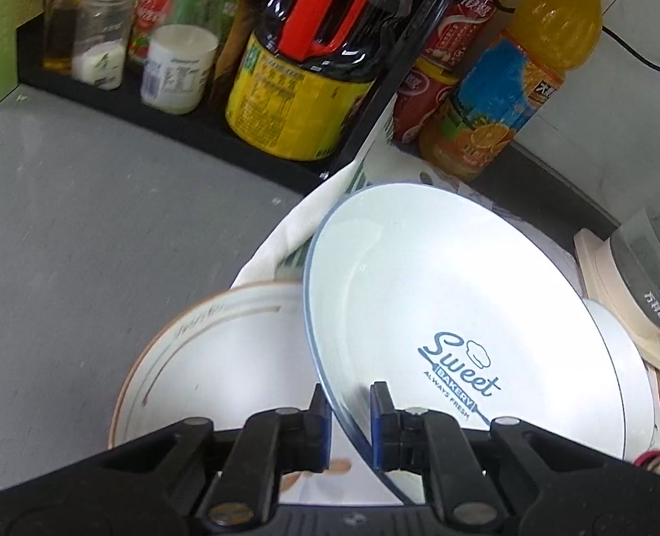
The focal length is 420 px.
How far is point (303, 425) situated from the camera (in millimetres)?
105

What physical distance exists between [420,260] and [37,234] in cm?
23.2

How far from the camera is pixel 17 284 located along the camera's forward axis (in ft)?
0.633

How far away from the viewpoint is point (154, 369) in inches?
6.93

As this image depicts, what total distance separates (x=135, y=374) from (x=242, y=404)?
6.0cm

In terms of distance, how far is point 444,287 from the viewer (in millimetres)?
215

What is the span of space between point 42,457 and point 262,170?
242 mm

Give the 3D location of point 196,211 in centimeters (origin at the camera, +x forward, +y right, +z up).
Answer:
(27.3, -9.1, 3.9)

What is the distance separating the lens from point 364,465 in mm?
210

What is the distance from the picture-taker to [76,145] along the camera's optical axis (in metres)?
0.261

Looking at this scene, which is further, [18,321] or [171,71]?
[171,71]

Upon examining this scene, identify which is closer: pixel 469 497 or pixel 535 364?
pixel 469 497

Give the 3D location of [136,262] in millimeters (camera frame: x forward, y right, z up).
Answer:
(235, -117, 4)

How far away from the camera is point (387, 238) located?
0.681 feet

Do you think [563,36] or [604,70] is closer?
[563,36]

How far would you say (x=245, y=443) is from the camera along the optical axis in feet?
0.275

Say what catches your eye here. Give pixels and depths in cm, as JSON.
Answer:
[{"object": "grey countertop", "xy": [50, 233], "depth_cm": 21.9}]

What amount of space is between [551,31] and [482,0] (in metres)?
0.066
